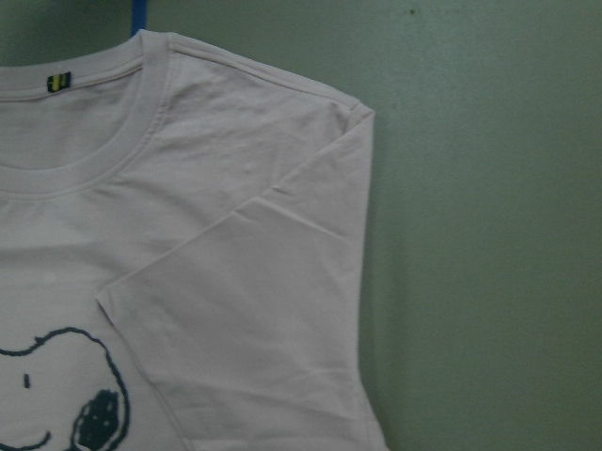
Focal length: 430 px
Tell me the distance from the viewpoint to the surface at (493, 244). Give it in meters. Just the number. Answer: 0.269
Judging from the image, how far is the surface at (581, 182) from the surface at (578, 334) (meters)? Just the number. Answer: 0.094
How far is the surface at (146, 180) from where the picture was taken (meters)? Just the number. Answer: 0.280
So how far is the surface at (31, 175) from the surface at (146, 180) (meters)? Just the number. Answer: 0.077
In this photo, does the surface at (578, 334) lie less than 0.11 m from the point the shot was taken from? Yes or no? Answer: No.
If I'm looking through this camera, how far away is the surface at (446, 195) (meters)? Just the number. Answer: 0.274
